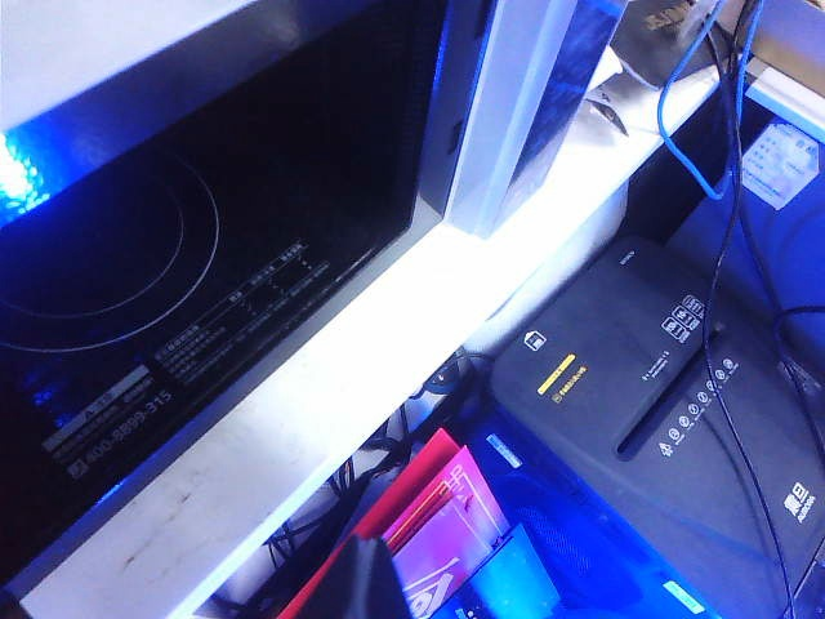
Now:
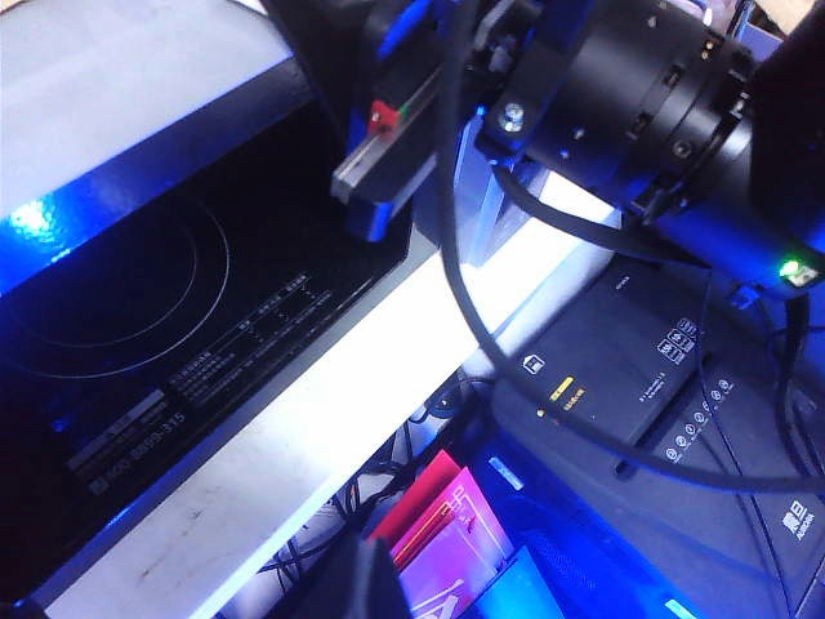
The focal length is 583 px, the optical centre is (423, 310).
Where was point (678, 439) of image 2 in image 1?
[681, 419]
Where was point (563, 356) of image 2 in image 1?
[565, 333]
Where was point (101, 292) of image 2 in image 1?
[79, 258]
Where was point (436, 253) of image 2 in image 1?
[441, 223]
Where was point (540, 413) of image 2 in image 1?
[540, 391]
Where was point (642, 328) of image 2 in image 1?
[646, 305]
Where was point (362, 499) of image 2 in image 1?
[357, 475]
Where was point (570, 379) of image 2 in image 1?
[572, 357]
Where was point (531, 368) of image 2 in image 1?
[532, 344]
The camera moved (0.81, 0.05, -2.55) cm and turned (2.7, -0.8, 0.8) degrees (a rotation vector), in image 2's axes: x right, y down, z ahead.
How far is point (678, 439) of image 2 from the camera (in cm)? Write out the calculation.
Same point in image 1: (681, 419)
Lens distortion: small
With the camera's turn undone = (681, 419) rotated by (-2.7, 0.8, -0.8) degrees = (695, 445)
Parallax in x = 695 − 678 = 17 px
Pixels from centre = 695 − 423 = 272 px
Depth = (focal length × move right − pixels from centre × move ahead) / parallax = (583 × 0.81 − 272 × (-2.55)) / 17 = (472.23 − (-693.6)) / 17 = 1165.83 / 17 = 68.6 cm
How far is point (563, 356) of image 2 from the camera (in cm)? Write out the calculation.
Same point in image 1: (565, 333)
Lens distortion: small
With the camera's turn undone = (565, 333) rotated by (-2.7, 0.8, -0.8) degrees = (575, 359)
Parallax in x = 575 − 563 = 12 px
Pixels from centre = 575 − 423 = 152 px
Depth = (focal length × move right − pixels from centre × move ahead) / parallax = (583 × 0.81 − 152 × (-2.55)) / 12 = (472.23 − (-387.6)) / 12 = 859.83 / 12 = 71.7 cm
